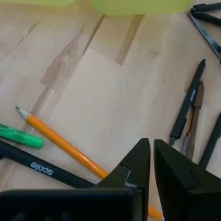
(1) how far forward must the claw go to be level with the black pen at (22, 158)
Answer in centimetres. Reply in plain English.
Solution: Counting only the direction the gripper points, the black pen at (22, 158) is ahead of the jaw tips by 4.1 cm.
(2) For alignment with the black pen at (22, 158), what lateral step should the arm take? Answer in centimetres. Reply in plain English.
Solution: Seen from the wrist camera, the black pen at (22, 158) is offset from the fingertips by 10.0 cm to the left.
